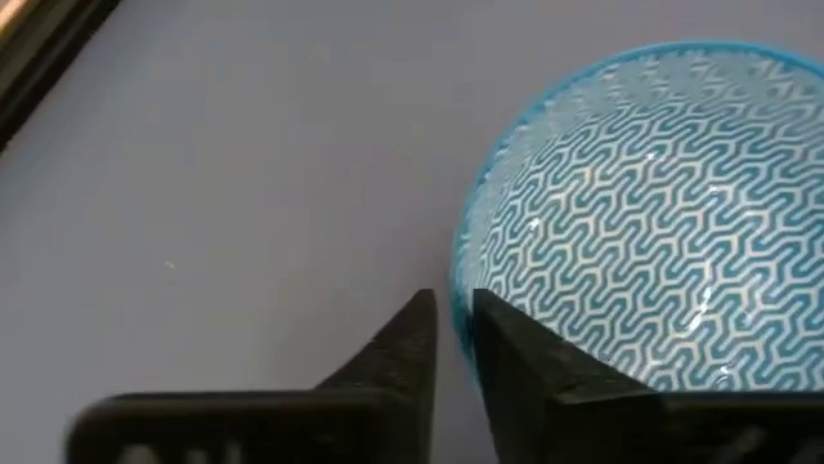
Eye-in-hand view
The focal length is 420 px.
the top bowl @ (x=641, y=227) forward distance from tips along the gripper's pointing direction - 1 centimetre.
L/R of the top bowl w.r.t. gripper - Right.
